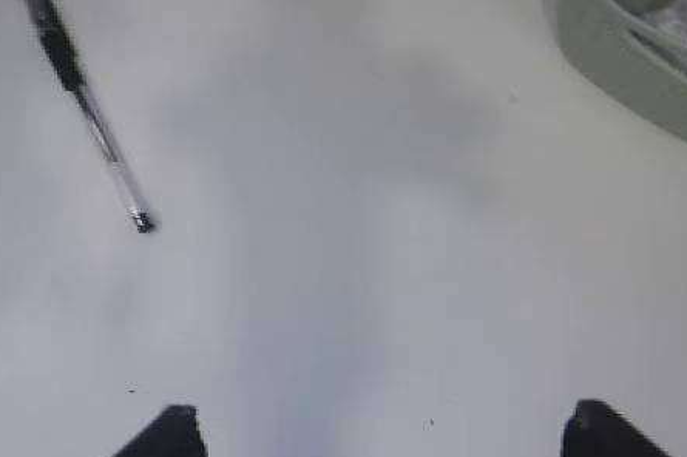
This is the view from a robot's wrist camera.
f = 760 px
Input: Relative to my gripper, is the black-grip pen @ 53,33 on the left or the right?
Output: Left
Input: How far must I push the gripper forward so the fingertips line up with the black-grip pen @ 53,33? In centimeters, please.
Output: Approximately 31.5cm
